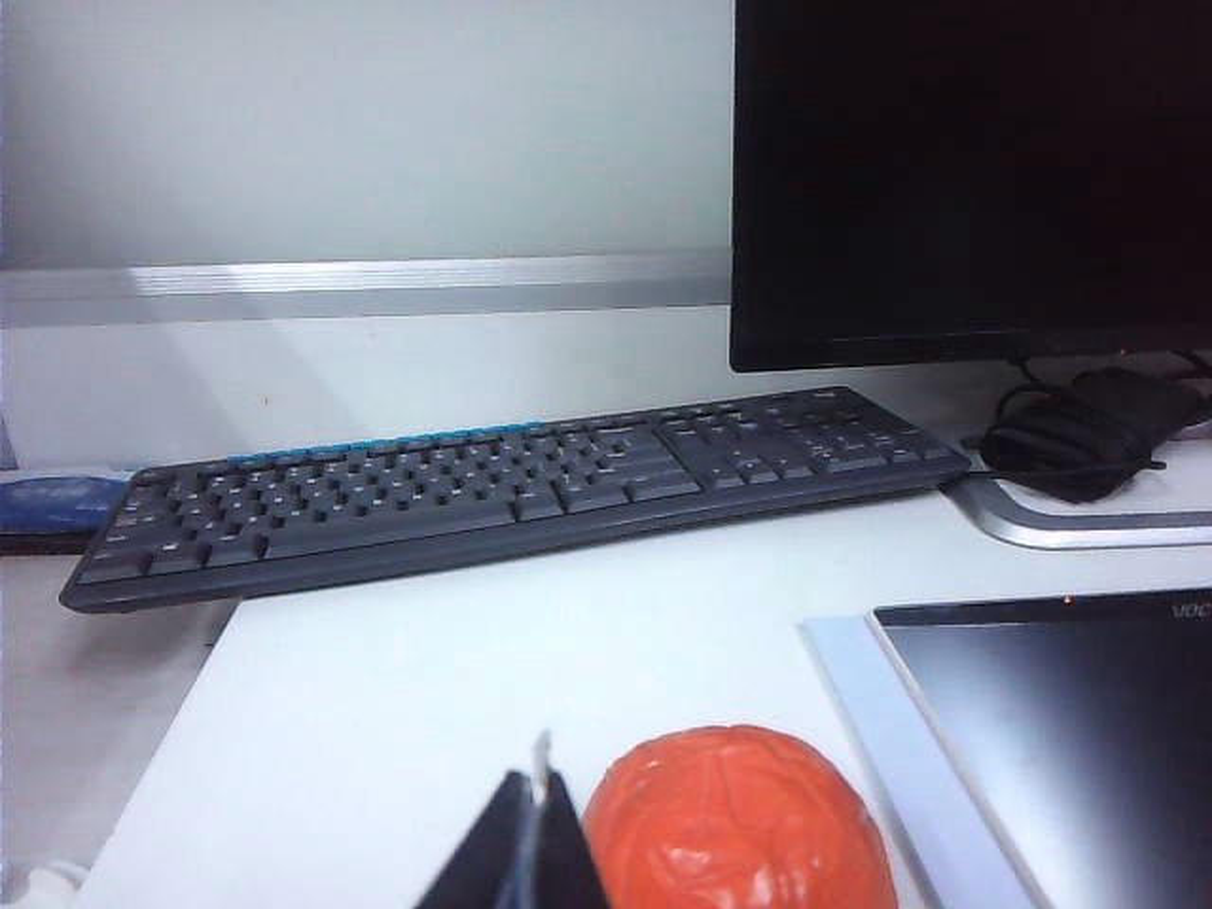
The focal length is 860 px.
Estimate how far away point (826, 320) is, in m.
0.415
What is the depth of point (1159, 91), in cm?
37.9
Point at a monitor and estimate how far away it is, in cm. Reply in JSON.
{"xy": [970, 180], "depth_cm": 39.1}
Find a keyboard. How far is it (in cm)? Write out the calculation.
Location: (514, 483)
Edge pixels: (90, 547), (936, 439)
Apparent size = sqrt((936 - 90)^2 + (547 - 439)^2) = 853 px
Real size: about 43.0 cm
Distance = focal length * real size / apparent size = 860 * 43.0 / 853 = 43.4 cm
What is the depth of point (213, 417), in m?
0.582
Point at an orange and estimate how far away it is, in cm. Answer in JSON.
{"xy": [743, 824], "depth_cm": 18.4}
